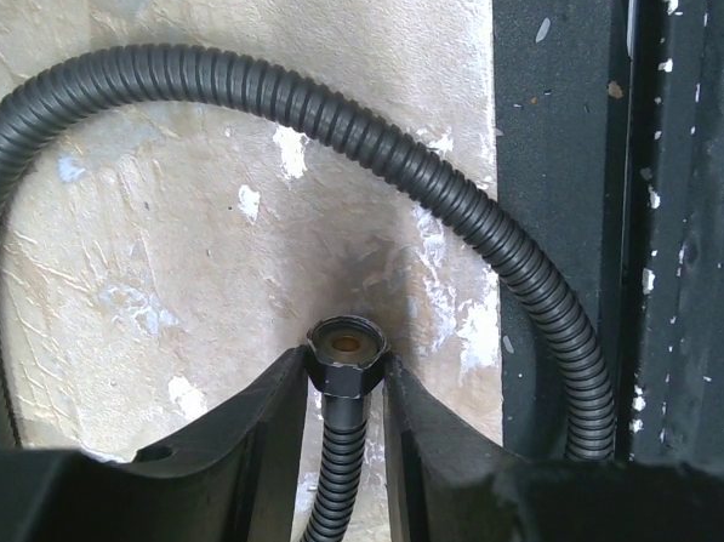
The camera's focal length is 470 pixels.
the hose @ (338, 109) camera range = 12.0 centimeters.
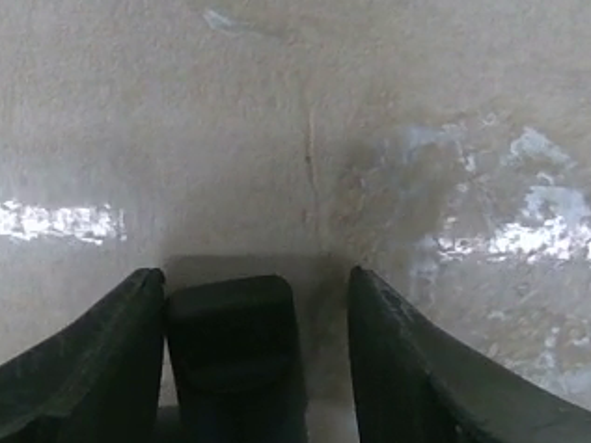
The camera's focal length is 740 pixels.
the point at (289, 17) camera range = 13.7 centimeters.
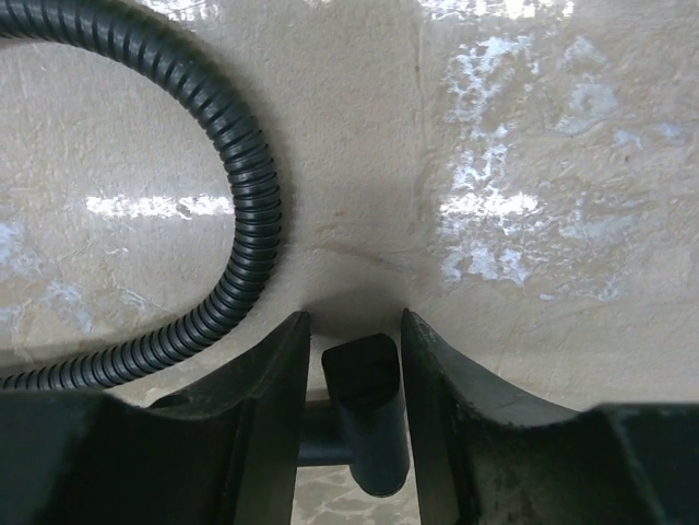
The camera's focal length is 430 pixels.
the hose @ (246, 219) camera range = 12.4 centimeters.
